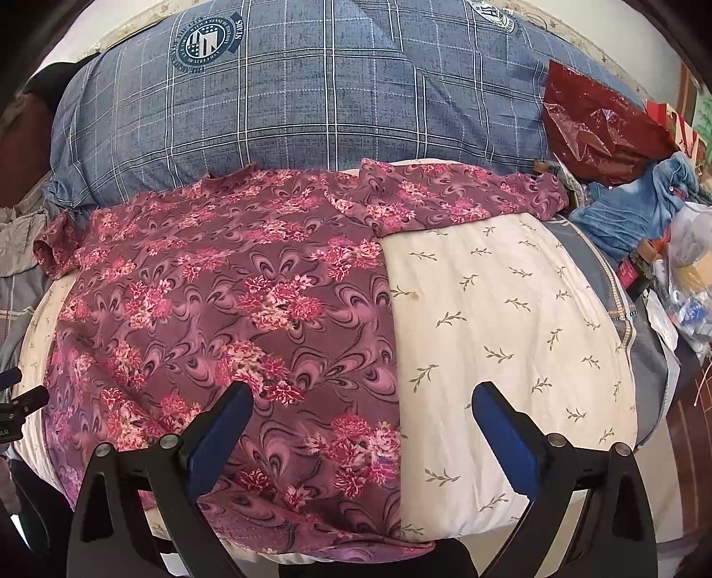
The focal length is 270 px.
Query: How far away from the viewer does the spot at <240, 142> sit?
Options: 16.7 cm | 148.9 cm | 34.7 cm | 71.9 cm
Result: 34.7 cm
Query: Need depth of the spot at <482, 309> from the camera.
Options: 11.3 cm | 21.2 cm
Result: 21.2 cm
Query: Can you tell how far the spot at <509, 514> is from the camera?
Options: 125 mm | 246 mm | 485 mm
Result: 125 mm
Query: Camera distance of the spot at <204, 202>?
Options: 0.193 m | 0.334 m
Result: 0.334 m
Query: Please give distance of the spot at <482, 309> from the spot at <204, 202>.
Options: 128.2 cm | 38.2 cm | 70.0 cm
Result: 38.2 cm
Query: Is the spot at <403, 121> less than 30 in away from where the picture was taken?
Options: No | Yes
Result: Yes
